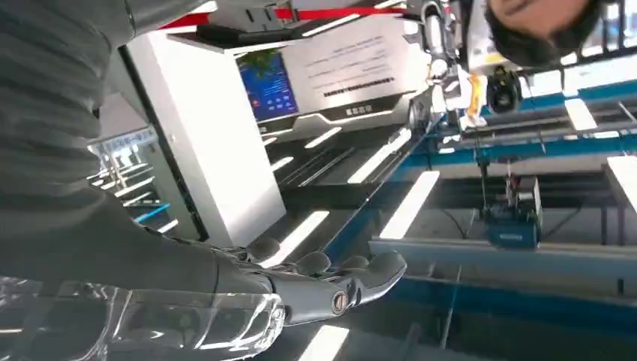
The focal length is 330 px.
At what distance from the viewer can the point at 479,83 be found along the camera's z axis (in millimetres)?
1731

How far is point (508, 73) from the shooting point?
1680mm
